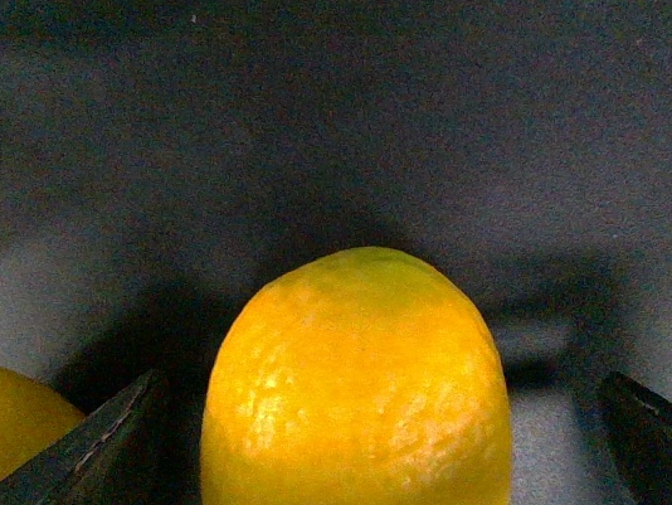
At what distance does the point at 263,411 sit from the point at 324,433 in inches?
0.40

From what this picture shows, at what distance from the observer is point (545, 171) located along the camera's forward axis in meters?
0.112

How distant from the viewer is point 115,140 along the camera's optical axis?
130mm

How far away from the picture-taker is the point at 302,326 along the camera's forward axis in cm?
7.5

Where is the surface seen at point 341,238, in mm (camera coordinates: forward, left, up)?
(119, -1, 3)

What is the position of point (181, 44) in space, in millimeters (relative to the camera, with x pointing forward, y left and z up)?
(126, 38, 51)

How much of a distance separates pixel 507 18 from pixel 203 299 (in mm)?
97

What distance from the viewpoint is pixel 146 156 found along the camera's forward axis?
0.129m

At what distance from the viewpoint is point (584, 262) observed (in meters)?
0.111

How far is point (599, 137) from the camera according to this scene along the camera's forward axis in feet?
0.362

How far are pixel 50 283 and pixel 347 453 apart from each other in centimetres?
10.5

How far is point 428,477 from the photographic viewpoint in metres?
0.070

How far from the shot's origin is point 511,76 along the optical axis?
11.3 centimetres

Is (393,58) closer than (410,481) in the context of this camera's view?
No

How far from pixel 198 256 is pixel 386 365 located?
7.1 cm

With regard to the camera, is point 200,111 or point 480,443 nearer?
point 480,443

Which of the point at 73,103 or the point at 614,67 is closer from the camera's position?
the point at 614,67
